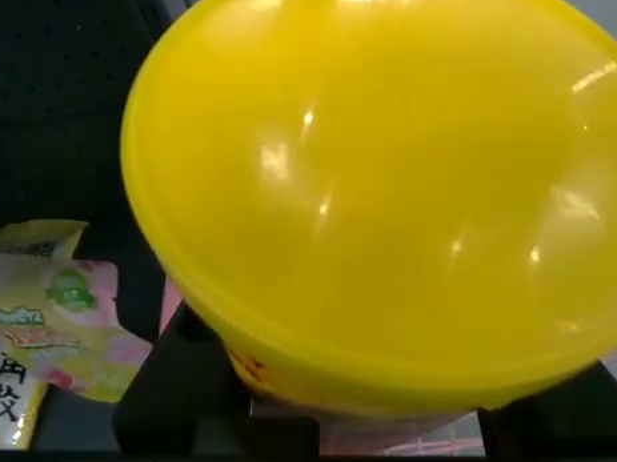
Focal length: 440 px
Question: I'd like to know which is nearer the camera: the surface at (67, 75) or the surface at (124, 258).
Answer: The surface at (67, 75).

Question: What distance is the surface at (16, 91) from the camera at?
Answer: Approx. 39.4 cm.

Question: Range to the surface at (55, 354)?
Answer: Approx. 37.4 cm.

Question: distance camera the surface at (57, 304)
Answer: Approx. 31.9 cm.

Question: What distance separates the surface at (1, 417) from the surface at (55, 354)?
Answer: Approx. 13.9 cm.

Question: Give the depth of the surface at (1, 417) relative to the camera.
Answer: Approx. 44.2 cm.

